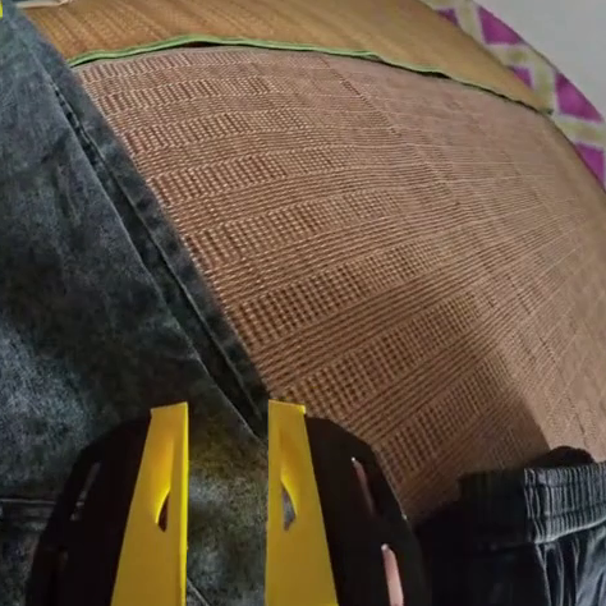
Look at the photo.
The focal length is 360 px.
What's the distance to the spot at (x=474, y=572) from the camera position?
~6 inches.
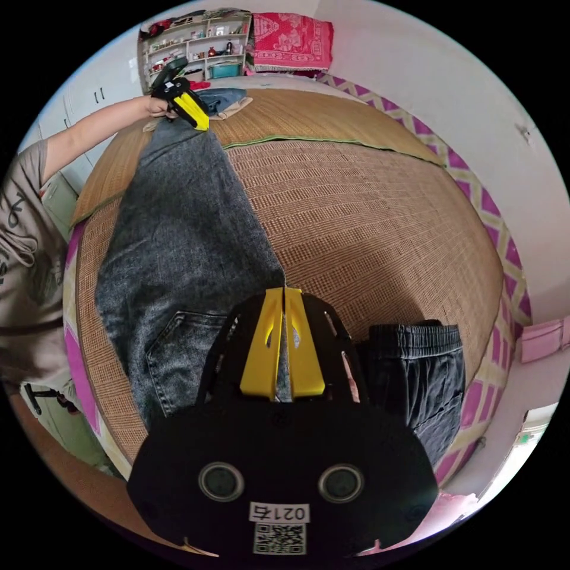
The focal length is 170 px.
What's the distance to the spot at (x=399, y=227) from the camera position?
~13 inches.
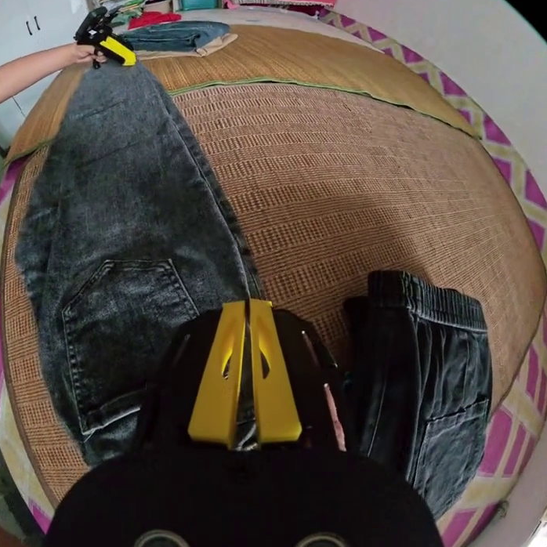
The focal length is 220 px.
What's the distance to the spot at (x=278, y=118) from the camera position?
~15 inches.
